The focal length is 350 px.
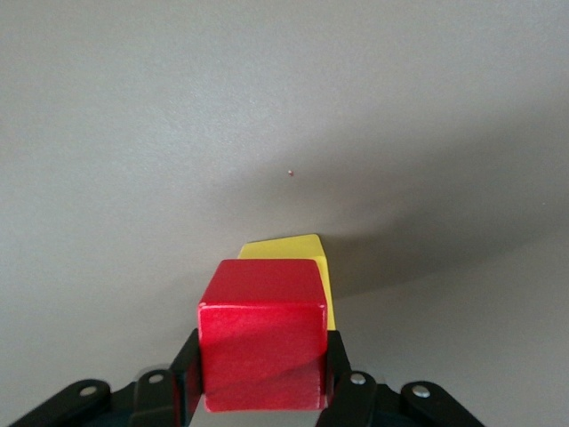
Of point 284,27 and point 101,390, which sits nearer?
point 101,390

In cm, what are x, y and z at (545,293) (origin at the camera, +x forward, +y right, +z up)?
(23.7, 18.0, -5.3)

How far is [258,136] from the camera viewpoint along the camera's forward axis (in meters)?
0.214

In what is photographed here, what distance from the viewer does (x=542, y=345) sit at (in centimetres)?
24.7

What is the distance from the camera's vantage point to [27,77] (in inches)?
8.07

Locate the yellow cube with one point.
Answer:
(293, 253)

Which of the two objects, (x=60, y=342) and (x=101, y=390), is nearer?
(x=101, y=390)

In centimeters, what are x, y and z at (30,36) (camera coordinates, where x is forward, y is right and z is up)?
(20.0, -15.0, 10.6)

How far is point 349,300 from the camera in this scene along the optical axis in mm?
237

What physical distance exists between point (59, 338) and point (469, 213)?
296 millimetres

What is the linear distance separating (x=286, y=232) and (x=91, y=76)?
0.152 metres

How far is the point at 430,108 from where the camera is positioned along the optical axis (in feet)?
0.690

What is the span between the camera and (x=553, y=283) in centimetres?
23.6

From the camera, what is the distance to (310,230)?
8.92 inches

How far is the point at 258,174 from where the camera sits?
0.717 ft

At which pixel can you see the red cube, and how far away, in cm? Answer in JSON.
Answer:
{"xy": [260, 342], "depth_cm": 13.5}

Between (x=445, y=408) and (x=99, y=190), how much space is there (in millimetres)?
219

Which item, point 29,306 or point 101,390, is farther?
point 29,306

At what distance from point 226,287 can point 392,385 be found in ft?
0.577
